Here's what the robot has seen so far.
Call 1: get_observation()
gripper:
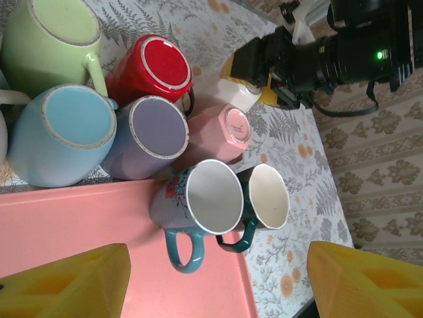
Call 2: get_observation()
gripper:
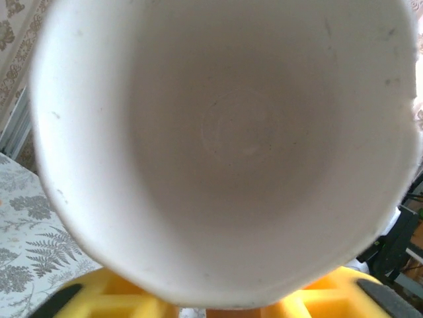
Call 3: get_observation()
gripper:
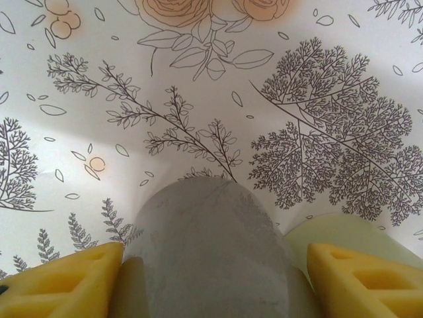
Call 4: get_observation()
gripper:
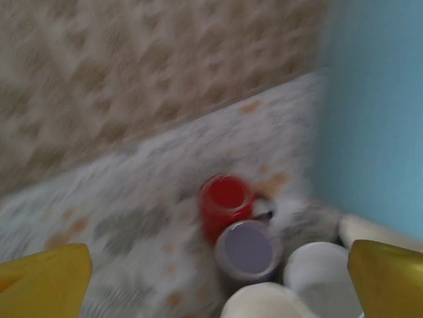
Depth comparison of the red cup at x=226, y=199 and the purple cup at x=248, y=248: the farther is the red cup.
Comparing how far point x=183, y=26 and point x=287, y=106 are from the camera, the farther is point x=287, y=106.
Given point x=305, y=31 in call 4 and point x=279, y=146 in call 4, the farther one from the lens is point x=305, y=31 in call 4.
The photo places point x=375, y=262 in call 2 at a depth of 0.42 meters.
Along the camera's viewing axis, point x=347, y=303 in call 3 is 0.07 meters out.
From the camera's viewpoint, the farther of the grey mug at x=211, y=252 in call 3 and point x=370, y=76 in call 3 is point x=370, y=76 in call 3.
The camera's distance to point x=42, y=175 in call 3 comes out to 0.13 meters.
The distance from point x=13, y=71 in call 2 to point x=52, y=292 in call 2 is 0.55 meters.
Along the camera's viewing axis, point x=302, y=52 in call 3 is 0.13 meters out.
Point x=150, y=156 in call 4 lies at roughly 0.56 meters from the camera.
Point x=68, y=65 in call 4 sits 0.46 meters from the camera.
